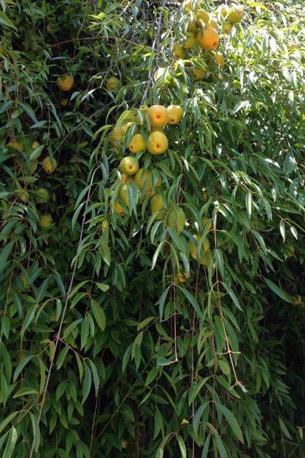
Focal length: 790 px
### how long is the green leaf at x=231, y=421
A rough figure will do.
Looks like 10 cm.

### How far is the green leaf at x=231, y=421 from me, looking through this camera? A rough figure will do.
Approximately 178 cm.

